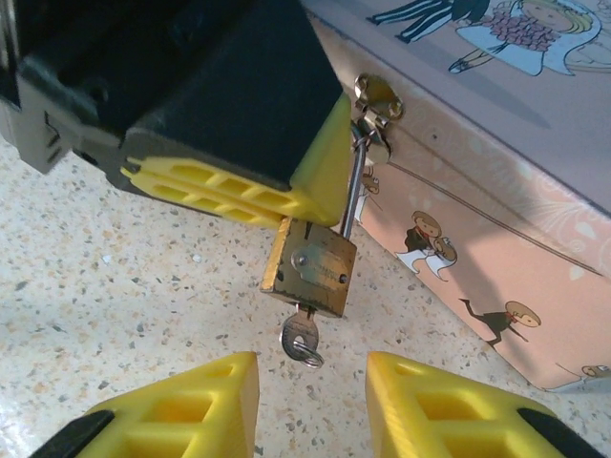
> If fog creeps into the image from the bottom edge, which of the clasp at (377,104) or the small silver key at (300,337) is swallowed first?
the small silver key
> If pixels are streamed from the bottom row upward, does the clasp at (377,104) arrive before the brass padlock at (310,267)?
no
